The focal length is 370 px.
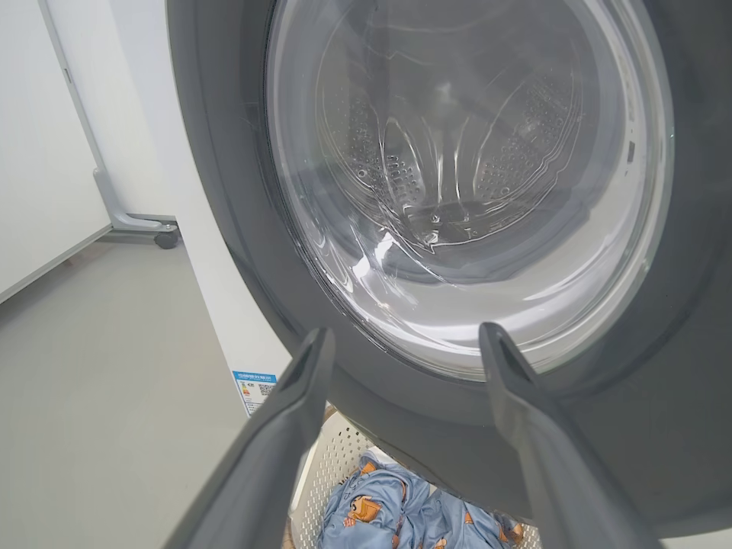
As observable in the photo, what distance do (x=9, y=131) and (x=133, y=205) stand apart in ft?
1.10

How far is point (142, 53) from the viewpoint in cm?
35.1

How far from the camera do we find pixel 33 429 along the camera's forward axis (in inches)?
25.79

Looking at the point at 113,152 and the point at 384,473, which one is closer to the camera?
the point at 384,473

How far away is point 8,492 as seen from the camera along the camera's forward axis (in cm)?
56.1

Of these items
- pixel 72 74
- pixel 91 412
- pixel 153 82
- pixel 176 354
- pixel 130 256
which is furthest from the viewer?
pixel 130 256

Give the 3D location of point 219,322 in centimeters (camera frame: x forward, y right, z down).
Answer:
(52.4, -19.7, 6.6)

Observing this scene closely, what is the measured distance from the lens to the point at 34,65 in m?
0.92

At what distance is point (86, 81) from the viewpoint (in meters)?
1.00

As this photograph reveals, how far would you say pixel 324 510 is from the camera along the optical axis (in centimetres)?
47.1

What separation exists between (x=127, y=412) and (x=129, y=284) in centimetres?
46.9

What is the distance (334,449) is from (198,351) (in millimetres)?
444

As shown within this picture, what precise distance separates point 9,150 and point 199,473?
859 millimetres

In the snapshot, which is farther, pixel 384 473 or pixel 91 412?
pixel 91 412

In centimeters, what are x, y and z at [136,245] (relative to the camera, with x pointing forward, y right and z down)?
(123.2, -71.4, -8.8)

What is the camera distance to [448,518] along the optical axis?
1.444 feet

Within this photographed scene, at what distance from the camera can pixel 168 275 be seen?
1.08 metres

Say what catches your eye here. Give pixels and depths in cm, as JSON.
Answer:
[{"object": "white washing machine", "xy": [216, 267], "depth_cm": 47.8}]
